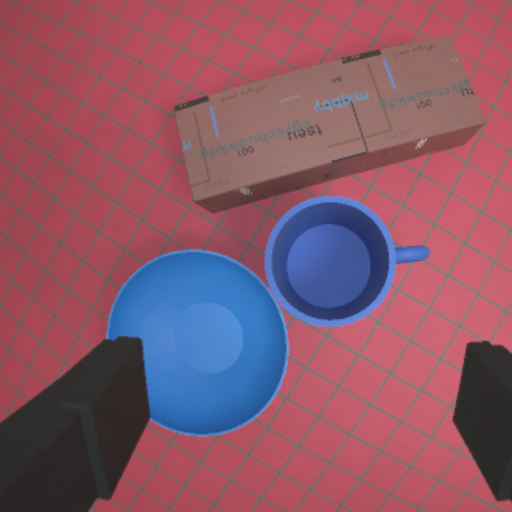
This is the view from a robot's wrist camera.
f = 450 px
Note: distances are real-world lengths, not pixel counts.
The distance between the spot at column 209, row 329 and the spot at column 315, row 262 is 10.3 centimetres.
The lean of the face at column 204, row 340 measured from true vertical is 90°.
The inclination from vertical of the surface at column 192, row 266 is 39°.
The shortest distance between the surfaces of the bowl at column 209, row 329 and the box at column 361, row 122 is 3.3 centimetres.
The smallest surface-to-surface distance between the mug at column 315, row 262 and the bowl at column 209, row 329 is 0.6 centimetres.
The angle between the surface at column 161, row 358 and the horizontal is 34°.
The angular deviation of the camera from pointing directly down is 9°.
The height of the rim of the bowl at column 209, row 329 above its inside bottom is 4.5 centimetres.
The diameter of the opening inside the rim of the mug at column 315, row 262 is 7.1 centimetres.
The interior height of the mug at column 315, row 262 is 9.3 centimetres.
